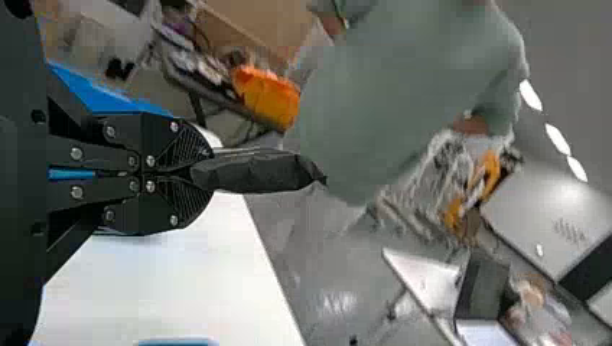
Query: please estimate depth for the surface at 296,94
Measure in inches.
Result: 63.2
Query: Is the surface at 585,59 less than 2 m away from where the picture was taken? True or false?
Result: False.
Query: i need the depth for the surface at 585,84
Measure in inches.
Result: 146.3
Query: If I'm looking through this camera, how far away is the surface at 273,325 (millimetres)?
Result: 464
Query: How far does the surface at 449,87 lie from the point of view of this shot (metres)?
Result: 0.847
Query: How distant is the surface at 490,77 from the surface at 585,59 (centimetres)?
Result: 357.1
